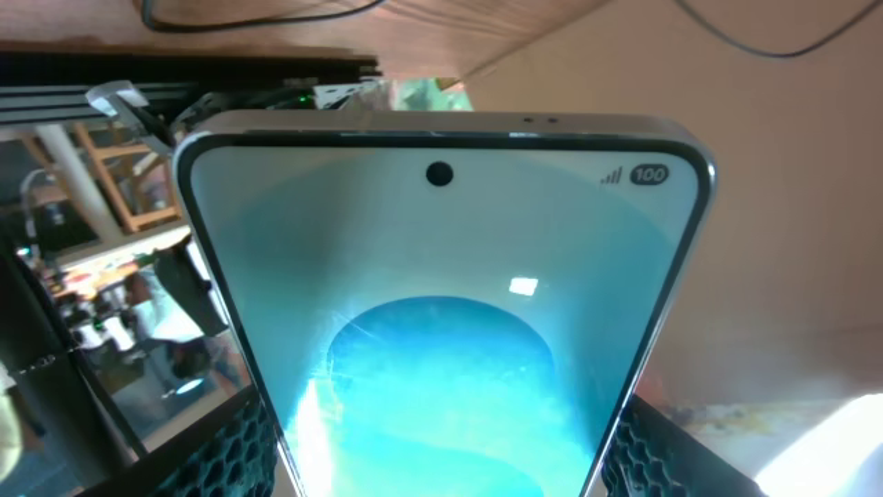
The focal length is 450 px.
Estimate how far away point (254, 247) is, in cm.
6.7
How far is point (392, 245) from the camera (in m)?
0.066
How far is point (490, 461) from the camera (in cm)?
9.4
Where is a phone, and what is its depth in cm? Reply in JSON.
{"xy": [446, 249], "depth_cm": 6.6}
